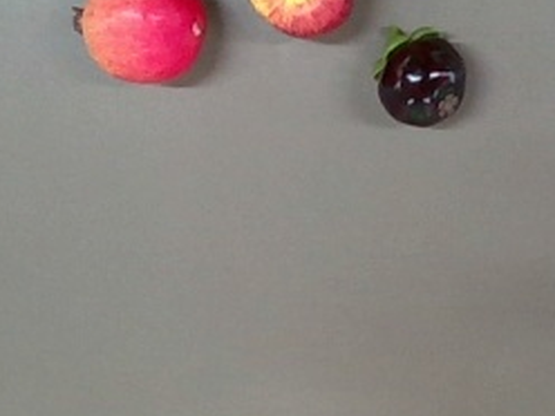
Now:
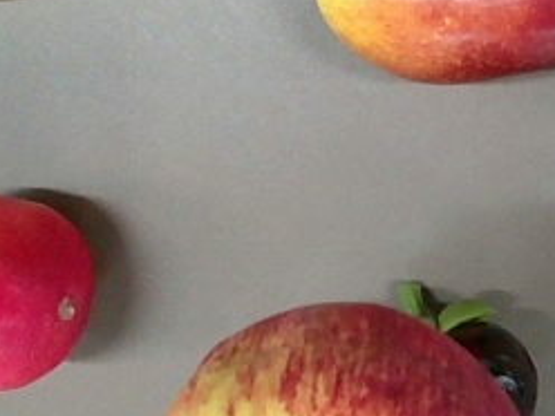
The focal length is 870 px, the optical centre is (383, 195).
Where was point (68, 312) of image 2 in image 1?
[196, 31]
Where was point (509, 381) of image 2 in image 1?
[450, 62]
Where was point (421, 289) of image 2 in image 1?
[399, 31]
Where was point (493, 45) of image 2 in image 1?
out of view
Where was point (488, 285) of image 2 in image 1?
[438, 28]
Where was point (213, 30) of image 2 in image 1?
out of view
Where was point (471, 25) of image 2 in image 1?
out of view
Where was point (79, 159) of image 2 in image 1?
out of view
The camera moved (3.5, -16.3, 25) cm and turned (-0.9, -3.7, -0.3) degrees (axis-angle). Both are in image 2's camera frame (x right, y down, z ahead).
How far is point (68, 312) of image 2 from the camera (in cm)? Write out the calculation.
Same point in image 1: (196, 31)
Lens distortion: small
Corrected for the turn = (196, 31) rotated by (0.9, 3.7, 0.3) degrees = (254, 18)
Shift in y = 18 - 312 = -294 px
Pixels from centre = 18 - 195 = -177 px
Depth = (focal length * move down - pixels from centre * move ahead) / shift = (870 * (-16.3) - (-177) * 25) / (-294) = (-14181 - (-4425)) / (-294) = -9756 / (-294) = 33.2 cm
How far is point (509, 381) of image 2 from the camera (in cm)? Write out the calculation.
Same point in image 1: (450, 62)
Lens distortion: small
Corrected for the turn = (450, 62) rotated by (0.9, 3.7, 0.3) degrees = (508, 47)
Shift in y = 47 - 381 = -334 px
Pixels from centre = 47 - 195 = -148 px
Depth = (focal length * move down - pixels from centre * move ahead) / shift = (870 * (-16.3) - (-148) * 25) / (-334) = (-14181 - (-3700)) / (-334) = -10481 / (-334) = 31.4 cm
